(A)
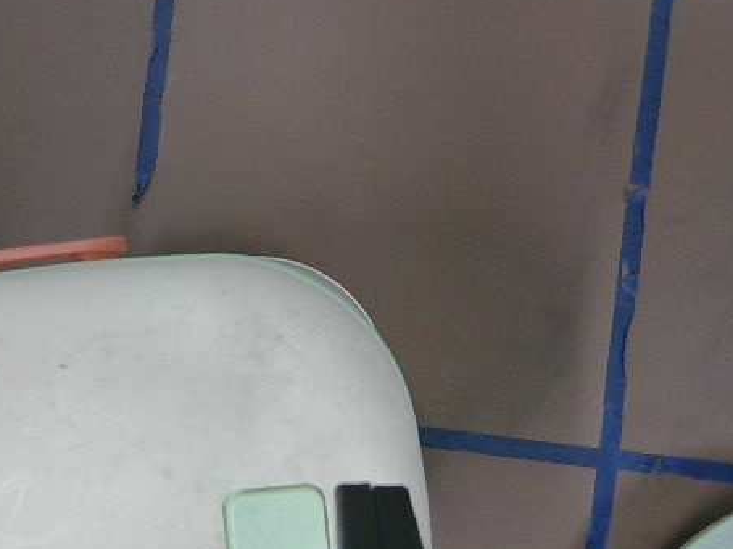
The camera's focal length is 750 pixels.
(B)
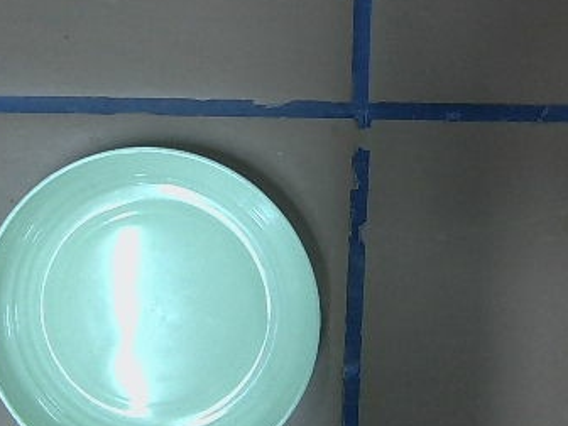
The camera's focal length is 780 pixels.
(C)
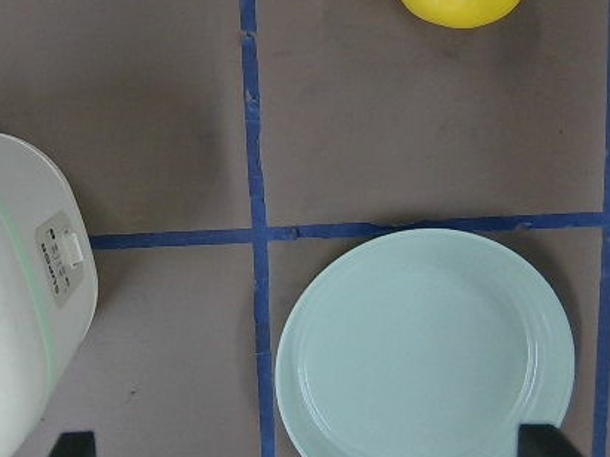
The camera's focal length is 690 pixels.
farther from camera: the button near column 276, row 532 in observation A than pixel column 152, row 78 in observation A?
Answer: No.
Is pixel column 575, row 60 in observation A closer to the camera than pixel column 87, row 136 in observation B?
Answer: Yes.
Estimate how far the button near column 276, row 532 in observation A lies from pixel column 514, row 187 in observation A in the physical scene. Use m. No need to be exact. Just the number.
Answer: 0.24
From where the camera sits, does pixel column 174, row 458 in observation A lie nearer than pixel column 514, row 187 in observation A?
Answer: Yes.
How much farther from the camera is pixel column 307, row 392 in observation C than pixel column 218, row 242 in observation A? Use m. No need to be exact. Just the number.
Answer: 0.11
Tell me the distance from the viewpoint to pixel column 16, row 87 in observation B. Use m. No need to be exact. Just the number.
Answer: 0.47
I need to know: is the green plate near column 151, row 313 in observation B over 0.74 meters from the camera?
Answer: No.
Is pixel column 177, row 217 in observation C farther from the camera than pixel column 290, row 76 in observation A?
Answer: Yes.
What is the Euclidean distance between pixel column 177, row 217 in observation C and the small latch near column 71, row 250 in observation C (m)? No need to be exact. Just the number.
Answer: 0.10
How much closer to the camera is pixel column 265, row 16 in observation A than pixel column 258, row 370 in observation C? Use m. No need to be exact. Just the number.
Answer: 0.12
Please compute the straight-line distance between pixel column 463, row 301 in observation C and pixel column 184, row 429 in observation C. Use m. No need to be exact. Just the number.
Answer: 0.22
